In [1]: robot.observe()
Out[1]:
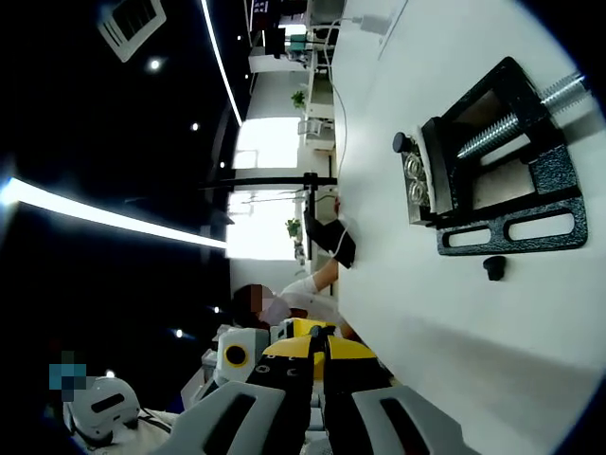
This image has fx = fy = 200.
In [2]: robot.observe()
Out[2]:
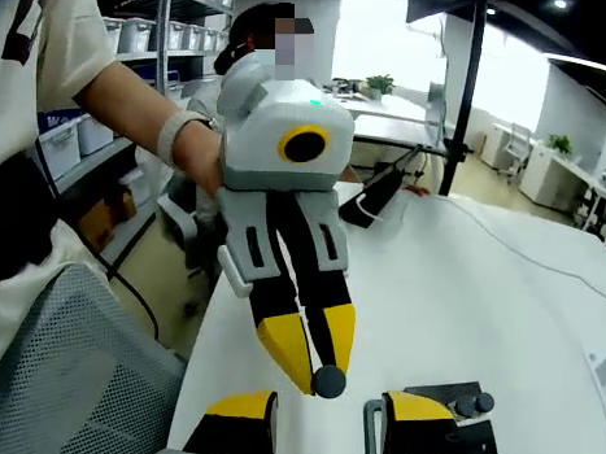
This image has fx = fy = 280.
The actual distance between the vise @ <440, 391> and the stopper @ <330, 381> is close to 0.5 feet.
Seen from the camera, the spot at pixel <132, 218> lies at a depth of 5.3 feet.
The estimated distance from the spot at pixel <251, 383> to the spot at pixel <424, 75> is 14.3 feet.
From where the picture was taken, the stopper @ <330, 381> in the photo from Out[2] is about 0.4 feet away.
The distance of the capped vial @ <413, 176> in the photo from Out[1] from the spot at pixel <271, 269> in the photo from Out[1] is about 14.0 feet.
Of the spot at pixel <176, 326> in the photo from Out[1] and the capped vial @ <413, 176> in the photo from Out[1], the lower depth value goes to the capped vial @ <413, 176> in the photo from Out[1].
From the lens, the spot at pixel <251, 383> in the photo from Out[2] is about 0.8 feet away.
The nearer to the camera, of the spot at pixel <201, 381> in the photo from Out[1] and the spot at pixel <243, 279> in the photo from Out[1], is the spot at pixel <201, 381> in the photo from Out[1].
